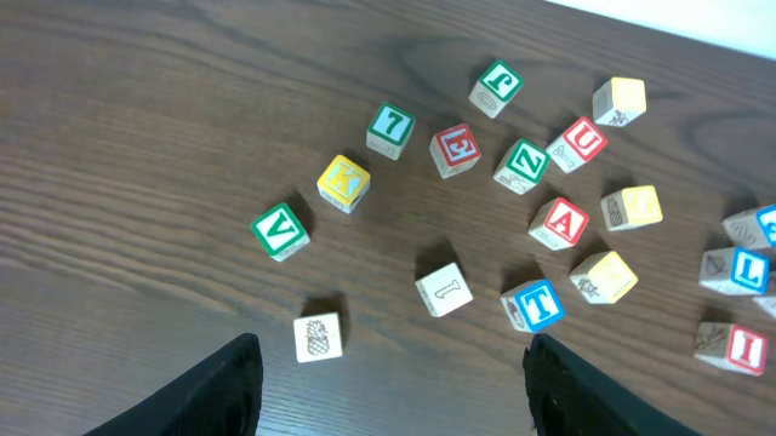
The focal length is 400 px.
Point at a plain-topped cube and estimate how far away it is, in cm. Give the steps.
Pixel: (443, 288)
Opposite edges: (423, 301), (464, 281)
Size in pixels = sqrt((464 - 423)^2 + (301 - 281)^2) = 46 px
Real size ≈ 3.3 cm
Distance = focal length * real size / size in pixels = 400 * 3.3 / 46 = 28.7 cm
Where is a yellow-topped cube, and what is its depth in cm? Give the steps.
Pixel: (343, 182)
Opposite edges: (331, 202), (356, 164)
Size in pixels = sqrt((356 - 331)^2 + (202 - 164)^2) = 45 px
Real size ≈ 3.4 cm
Distance = focal length * real size / size in pixels = 400 * 3.4 / 45 = 30.2 cm
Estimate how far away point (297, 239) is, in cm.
28.4
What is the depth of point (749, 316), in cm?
33.4
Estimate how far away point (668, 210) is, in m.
0.349
